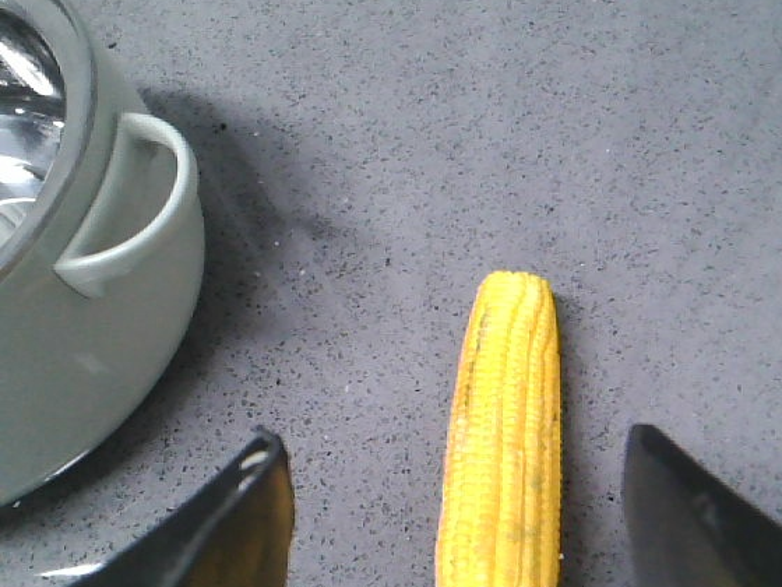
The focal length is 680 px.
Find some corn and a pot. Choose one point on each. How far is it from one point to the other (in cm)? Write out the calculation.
Corn: at (497, 533), depth ≈ 26.7 cm
Pot: at (101, 214), depth ≈ 25.7 cm
Offset in the image plane ≈ 19.3 cm
Depth offset = 26.7 - 25.7 = 1.0 cm
Distance = sqrt(offset in the image plane^2 + depth offset^2) = sqrt(19.3^2 + 1.0^2) = 19.3 cm
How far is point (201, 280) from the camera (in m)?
0.347
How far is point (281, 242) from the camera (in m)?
0.394
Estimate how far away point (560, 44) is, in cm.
45.9
